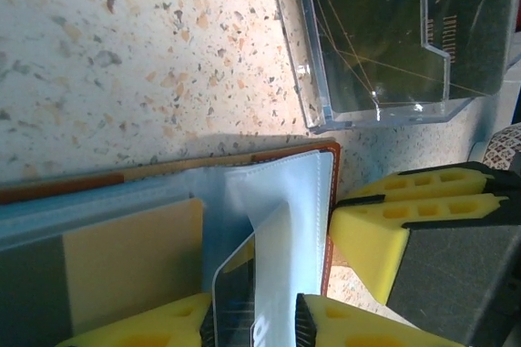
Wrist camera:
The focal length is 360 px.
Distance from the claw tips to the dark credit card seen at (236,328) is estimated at 1 centimetre.
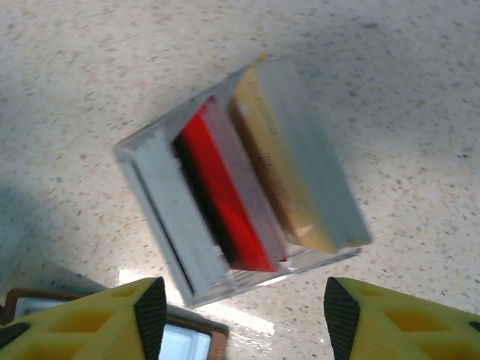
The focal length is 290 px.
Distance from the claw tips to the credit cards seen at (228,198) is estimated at 6 centimetres.
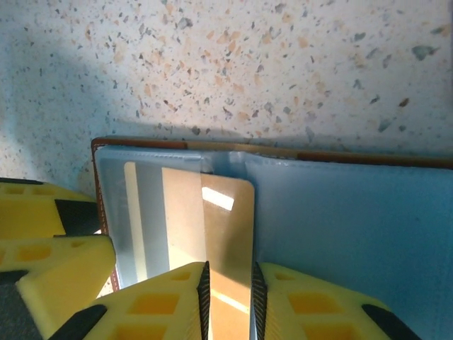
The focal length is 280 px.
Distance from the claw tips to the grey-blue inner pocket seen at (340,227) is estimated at 4 centimetres.
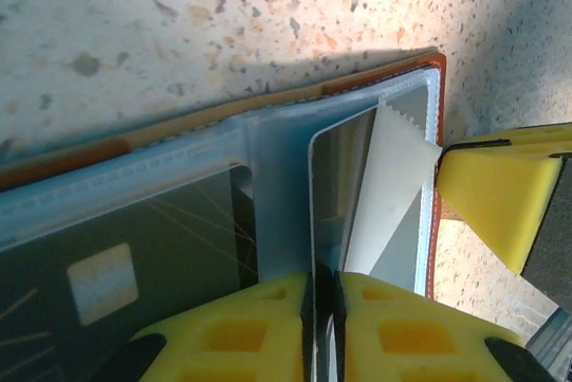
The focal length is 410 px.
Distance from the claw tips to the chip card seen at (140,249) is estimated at 4 centimetres.
